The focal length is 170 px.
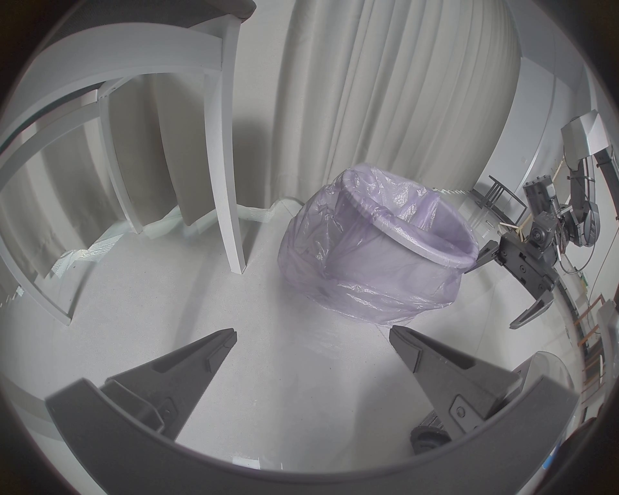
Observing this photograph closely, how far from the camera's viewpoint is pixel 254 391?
8.34 inches

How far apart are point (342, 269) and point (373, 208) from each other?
3.12 inches

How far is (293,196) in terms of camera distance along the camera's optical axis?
578mm

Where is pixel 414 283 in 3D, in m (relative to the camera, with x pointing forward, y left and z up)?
(0.169, -0.121, -0.041)

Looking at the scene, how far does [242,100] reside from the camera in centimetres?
30.0

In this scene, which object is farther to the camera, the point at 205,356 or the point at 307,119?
the point at 307,119

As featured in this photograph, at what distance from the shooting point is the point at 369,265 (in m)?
0.180

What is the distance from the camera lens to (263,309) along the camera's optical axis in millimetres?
317

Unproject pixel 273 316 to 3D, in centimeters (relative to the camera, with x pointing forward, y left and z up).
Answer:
(31.1, 6.8, -13.6)

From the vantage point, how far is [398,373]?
257mm

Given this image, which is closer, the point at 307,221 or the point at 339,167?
the point at 307,221

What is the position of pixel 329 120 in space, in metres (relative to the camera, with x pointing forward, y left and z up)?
(0.380, -0.058, 0.339)

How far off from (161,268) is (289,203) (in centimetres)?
45.2

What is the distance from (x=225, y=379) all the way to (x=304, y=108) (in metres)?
0.637

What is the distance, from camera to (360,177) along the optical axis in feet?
0.853

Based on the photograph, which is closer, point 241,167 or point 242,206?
point 241,167

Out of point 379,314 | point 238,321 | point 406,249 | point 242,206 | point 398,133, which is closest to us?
point 406,249

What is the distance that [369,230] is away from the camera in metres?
0.171

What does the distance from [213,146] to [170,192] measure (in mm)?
344

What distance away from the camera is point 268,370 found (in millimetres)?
240

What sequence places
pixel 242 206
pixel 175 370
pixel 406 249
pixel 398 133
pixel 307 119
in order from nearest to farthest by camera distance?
pixel 175 370, pixel 406 249, pixel 307 119, pixel 242 206, pixel 398 133

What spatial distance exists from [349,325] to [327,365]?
0.095 m

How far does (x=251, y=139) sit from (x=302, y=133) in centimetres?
15.4
